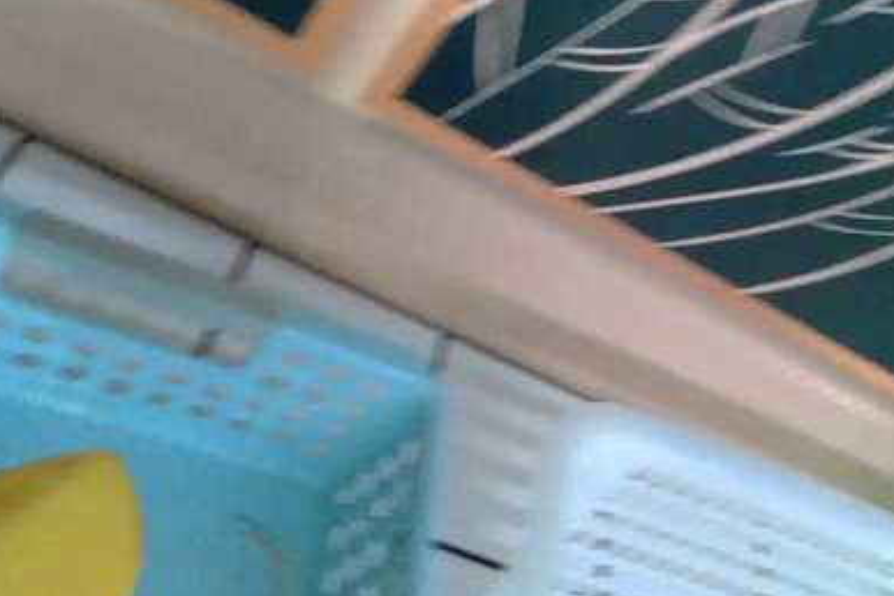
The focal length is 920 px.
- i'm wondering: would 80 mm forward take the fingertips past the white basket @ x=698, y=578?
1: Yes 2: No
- 2
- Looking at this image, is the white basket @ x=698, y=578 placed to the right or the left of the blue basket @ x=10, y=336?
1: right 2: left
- 1
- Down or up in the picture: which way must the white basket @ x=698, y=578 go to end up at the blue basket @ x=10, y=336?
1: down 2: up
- 2
